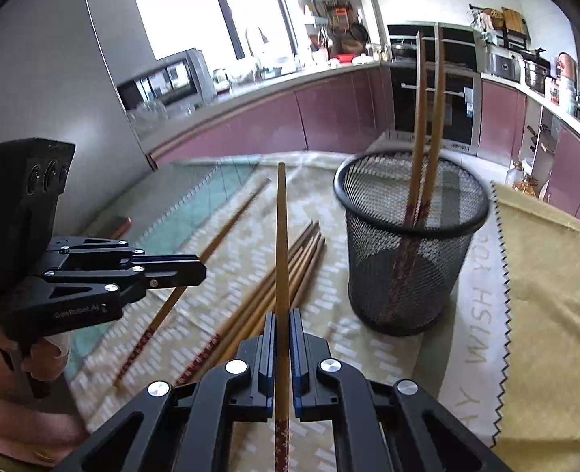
Prompt: Which is the closer of the two, point [334, 143] or point [308, 111]?
Response: point [308, 111]

Prompt: Point [127, 334] from point [456, 295], distance? A rough figure will do.
Response: 30 centimeters

Prompt: Is point [127, 334] in front of point [116, 136], as seen from the camera?
Response: yes

Prompt: Estimate the real-world distance between point [116, 136] and point [366, 358]. A rough figure will do.
Response: 61 centimeters

